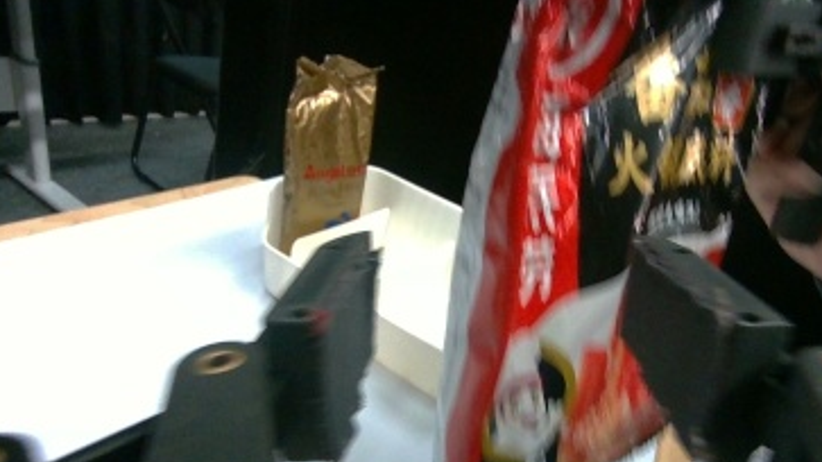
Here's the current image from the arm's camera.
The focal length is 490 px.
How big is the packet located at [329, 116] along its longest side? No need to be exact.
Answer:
6 inches.
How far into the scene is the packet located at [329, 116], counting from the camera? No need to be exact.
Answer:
15 inches.
